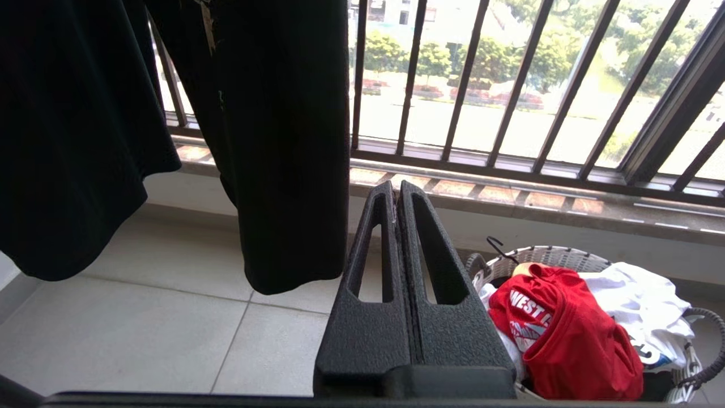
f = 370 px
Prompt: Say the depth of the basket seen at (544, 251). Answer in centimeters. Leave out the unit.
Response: 78.3

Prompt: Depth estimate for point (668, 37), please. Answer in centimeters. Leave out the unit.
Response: 76.3

